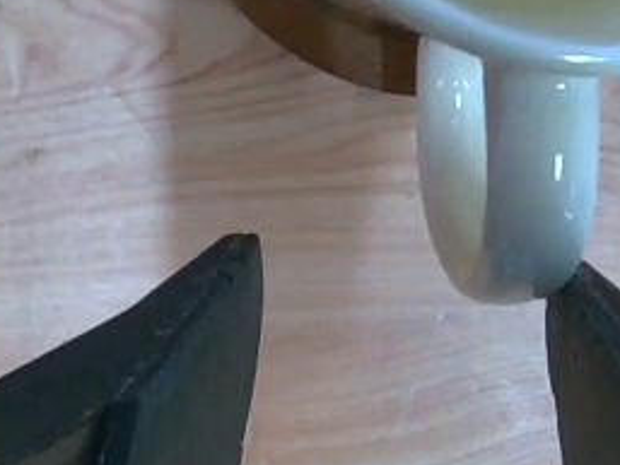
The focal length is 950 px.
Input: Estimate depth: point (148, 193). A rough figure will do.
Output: about 20 centimetres
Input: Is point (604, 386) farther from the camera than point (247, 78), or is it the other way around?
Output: point (247, 78)
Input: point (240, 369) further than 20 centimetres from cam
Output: no
